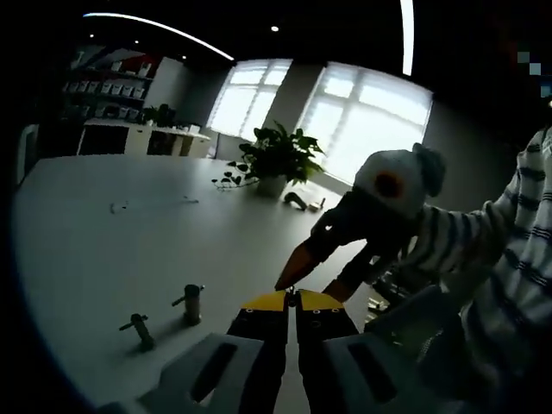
Between point (278, 254) and point (245, 122), the one more in the foreground is point (278, 254).
Taking depth into account, point (306, 90) and point (224, 87) are 2.3 meters apart.
The range from the camera to point (306, 90) is 2.4 meters.
From point (162, 105) to point (266, 122) it is 2.4 meters.
Point (172, 128) and point (278, 254) sit about 3.3 meters from each other.
